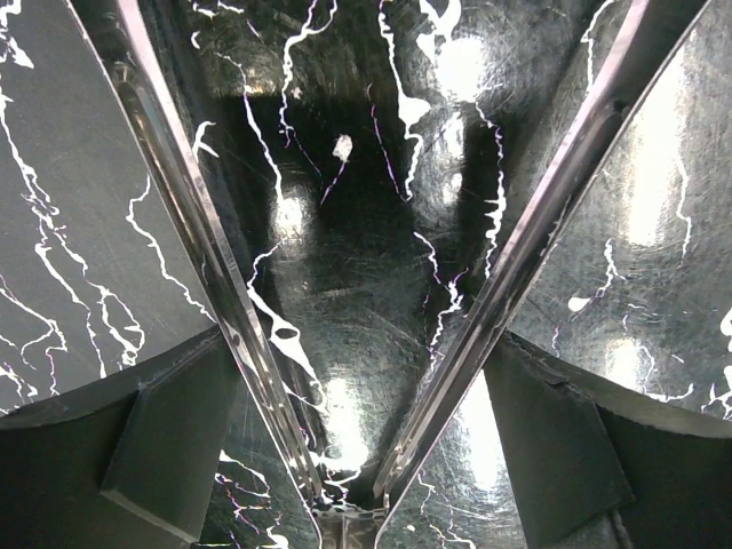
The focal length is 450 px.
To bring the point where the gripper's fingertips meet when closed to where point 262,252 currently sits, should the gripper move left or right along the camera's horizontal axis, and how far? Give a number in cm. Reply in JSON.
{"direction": "left", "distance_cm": 3.0}

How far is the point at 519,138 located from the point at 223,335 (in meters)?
0.100

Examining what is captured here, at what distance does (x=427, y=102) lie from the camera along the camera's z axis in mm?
116

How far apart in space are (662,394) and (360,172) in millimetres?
139

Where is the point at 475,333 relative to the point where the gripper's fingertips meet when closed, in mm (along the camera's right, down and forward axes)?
(38, -1, 2)

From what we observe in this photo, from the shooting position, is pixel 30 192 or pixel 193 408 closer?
pixel 193 408

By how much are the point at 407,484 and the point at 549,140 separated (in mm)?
145

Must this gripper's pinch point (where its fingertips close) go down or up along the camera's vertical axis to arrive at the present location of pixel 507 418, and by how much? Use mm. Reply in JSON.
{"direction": "down", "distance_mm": 20}

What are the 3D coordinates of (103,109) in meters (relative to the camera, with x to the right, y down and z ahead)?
(-0.070, -0.045, 0.117)

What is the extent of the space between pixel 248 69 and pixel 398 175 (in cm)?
4.8

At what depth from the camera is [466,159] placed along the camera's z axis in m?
0.123

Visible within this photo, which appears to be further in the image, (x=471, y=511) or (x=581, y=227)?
(x=471, y=511)

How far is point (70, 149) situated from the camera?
12.3 cm

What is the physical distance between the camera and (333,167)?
12.5 centimetres

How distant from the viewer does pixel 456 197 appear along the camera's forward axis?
0.128 m

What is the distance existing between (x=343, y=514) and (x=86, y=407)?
0.512ft

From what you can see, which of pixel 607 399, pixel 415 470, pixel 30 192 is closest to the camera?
pixel 607 399

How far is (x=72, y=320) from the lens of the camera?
0.494 feet

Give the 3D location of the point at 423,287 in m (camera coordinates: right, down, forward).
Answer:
(0.018, 0.003, 0.143)

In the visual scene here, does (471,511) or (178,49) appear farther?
(471,511)

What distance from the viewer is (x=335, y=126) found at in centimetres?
11.9

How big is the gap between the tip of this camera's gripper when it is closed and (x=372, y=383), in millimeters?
24

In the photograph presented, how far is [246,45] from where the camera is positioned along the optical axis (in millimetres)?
110

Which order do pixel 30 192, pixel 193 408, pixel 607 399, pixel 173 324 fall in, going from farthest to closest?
pixel 173 324, pixel 30 192, pixel 193 408, pixel 607 399

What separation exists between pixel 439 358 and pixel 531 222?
0.056 m

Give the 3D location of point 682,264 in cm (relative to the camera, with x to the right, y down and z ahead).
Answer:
(9.9, -0.4, 13.8)

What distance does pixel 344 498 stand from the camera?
195 millimetres
